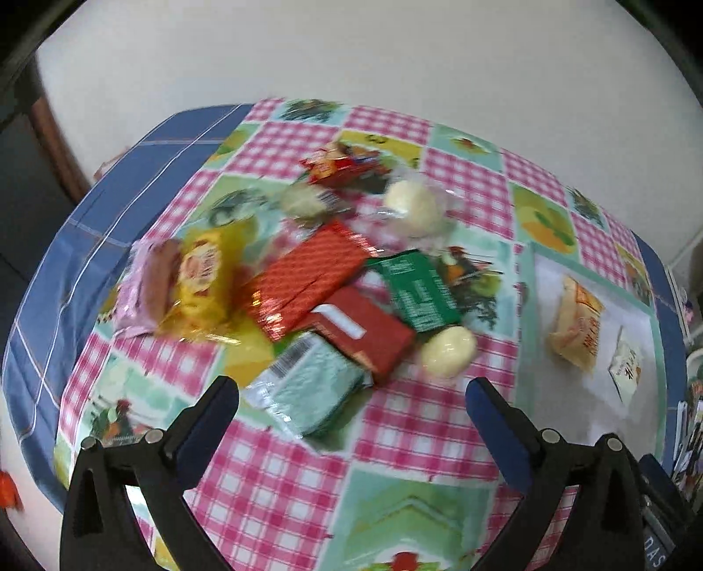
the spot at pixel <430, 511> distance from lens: 146 mm
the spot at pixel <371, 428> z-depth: 177 mm
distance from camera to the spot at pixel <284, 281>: 215 mm
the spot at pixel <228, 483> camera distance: 145 mm
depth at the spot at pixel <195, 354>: 193 mm
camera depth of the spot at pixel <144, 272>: 187 mm
